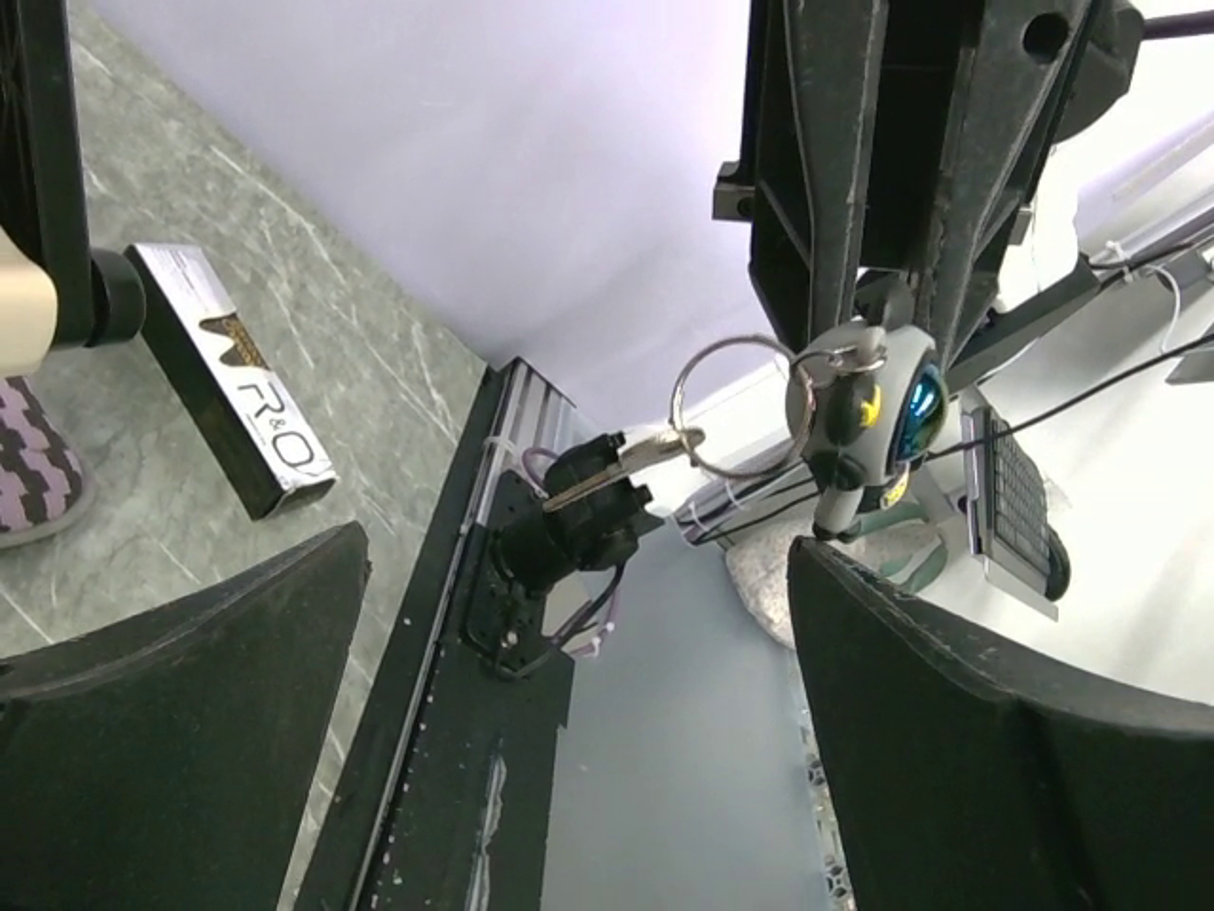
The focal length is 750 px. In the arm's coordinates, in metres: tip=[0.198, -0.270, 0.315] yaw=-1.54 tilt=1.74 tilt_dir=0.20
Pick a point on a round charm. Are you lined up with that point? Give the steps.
Round charm: at (864, 409)
Going straight down, the gripper lands at: (575, 548)
Gap right in the image ≈ -0.004 m
Gap up in the image ≈ -0.021 m (measured parallel to the ground, though from here the point appears above the landing spot)
Image right, in the arm's axes = (cos(yaw), sin(yaw)) = (cos(-1.54), sin(-1.54)) = (0.031, -1.000)
Image up, in the arm's axes = (-sin(yaw), cos(yaw)) = (1.000, 0.031)
Move = gap right × image right + gap up × image up = -0.004 × (0.031, -1.000) + (-0.021) × (1.000, 0.031) = (-0.021, 0.003) m
Goal = tip + move = (0.198, -0.270) + (-0.021, 0.003) = (0.177, -0.267) m
Distance to move = √((-0.021)² + 0.003²) = 0.021 m
Lined up (within 0.02 m)? 0.021 ≥ 0.02, so no
